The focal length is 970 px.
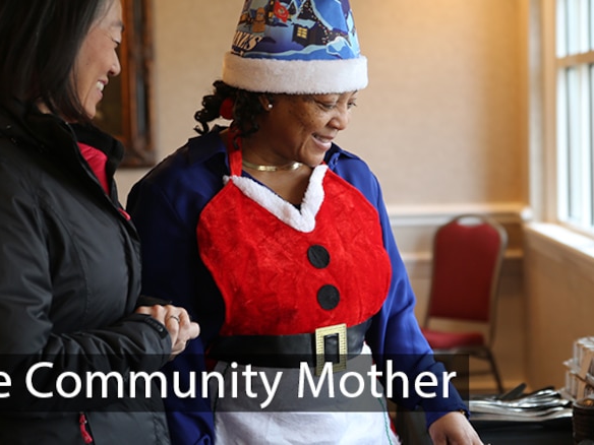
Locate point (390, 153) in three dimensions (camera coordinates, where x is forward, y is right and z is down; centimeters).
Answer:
(525, 50, -37)

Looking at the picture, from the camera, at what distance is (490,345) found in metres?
4.86

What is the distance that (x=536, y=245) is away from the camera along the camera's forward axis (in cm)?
482

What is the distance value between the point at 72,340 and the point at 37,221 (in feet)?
0.54

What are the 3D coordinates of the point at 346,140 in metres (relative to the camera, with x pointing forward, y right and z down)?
(5.23, 0.27, -0.44)

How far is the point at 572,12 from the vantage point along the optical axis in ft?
14.6

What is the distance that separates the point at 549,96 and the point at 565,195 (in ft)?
1.66

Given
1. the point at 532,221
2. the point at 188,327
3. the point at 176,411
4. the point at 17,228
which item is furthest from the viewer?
the point at 532,221

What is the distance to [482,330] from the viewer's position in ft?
16.5

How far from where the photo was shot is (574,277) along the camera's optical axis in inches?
164

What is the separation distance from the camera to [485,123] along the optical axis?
17.1 feet

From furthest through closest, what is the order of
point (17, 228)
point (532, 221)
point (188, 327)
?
point (532, 221) → point (188, 327) → point (17, 228)

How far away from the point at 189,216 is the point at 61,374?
561mm

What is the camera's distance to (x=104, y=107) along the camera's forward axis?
5.21 meters

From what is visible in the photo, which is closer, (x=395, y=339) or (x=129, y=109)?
(x=395, y=339)

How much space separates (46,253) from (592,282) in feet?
10.0

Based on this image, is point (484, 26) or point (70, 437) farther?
point (484, 26)

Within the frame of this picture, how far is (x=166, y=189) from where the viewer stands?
1.77 metres

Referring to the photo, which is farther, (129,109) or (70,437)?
(129,109)

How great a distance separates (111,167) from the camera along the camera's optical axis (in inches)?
59.2

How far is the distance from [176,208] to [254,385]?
1.15 feet

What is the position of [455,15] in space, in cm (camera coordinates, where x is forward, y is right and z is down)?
(514, 84, -110)

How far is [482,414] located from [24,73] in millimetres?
1272
